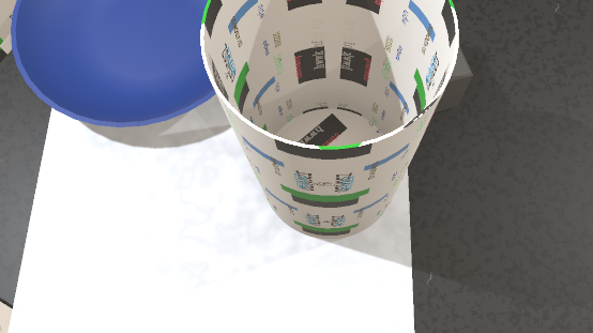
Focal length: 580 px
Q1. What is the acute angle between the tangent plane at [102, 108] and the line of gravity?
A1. Roughly 49°

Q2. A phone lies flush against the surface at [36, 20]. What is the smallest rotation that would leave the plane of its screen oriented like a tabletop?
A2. Roughly 46°

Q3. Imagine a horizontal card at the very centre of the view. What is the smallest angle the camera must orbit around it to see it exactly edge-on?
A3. Roughly 71°

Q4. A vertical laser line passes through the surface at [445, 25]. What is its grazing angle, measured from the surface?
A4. Roughly 1°

